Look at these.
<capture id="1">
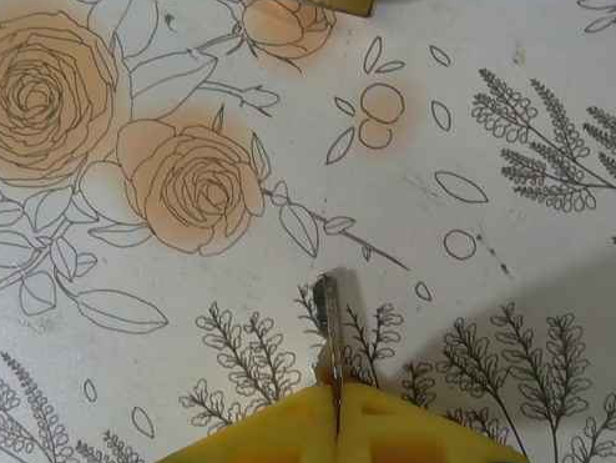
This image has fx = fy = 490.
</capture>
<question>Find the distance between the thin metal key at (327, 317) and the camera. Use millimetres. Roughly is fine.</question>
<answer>about 99 mm</answer>
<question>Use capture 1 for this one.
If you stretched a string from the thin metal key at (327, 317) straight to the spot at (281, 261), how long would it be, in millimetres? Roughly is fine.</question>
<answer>about 15 mm</answer>
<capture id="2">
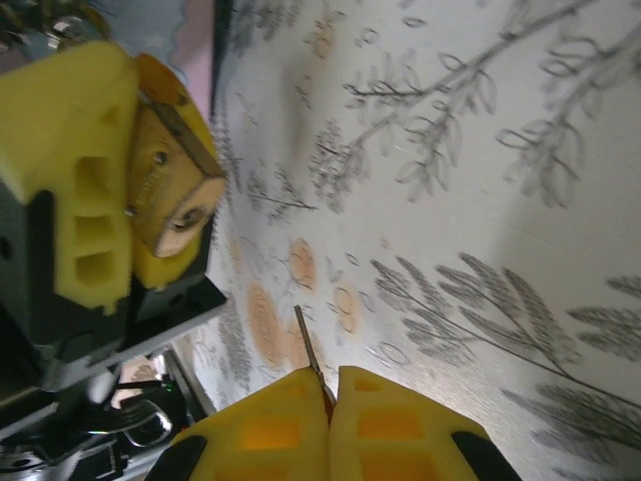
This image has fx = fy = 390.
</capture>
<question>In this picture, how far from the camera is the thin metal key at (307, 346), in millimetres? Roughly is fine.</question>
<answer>about 140 mm</answer>
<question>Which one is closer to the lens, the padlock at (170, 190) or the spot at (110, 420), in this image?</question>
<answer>the padlock at (170, 190)</answer>
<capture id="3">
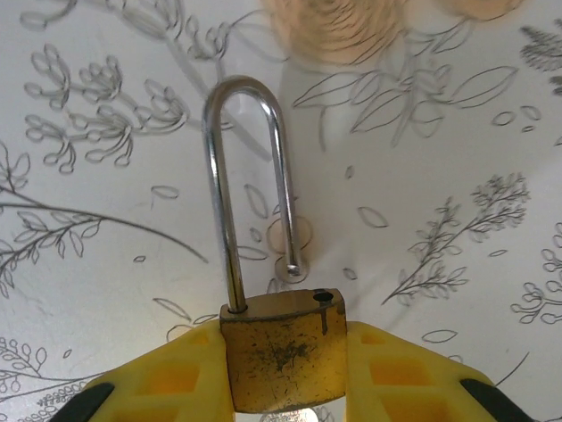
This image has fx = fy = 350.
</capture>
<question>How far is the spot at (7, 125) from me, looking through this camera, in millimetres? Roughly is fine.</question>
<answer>about 85 mm</answer>
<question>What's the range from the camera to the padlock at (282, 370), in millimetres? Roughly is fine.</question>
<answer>about 75 mm</answer>
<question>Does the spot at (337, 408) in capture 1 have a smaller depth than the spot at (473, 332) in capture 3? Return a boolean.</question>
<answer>true</answer>
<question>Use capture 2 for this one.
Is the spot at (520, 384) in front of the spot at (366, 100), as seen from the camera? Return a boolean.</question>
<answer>true</answer>
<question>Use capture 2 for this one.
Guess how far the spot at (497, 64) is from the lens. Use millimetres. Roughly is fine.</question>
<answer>about 63 mm</answer>
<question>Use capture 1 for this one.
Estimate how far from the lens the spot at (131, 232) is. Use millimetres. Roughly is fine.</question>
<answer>about 104 mm</answer>
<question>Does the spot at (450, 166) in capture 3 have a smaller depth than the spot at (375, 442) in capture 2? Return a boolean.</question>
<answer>false</answer>
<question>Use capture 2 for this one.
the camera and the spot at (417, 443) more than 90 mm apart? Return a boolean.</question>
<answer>false</answer>
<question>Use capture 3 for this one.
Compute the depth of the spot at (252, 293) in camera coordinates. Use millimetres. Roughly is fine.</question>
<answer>about 100 mm</answer>
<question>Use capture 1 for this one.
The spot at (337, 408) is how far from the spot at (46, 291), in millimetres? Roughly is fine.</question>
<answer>about 68 mm</answer>
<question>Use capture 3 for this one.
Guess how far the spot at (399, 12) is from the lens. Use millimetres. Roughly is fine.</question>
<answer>about 91 mm</answer>
